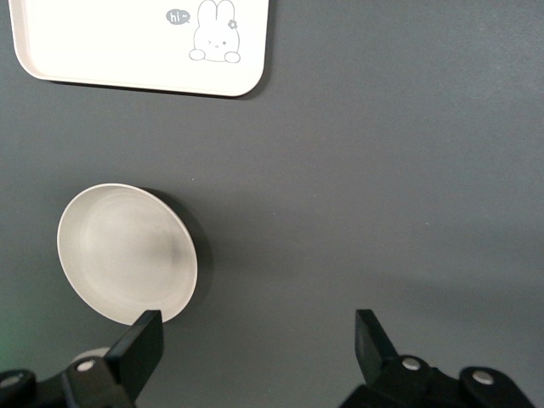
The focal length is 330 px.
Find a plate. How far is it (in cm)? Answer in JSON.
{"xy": [127, 254], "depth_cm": 44.9}
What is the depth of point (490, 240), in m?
0.367
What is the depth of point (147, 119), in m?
0.399
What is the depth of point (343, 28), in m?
0.338
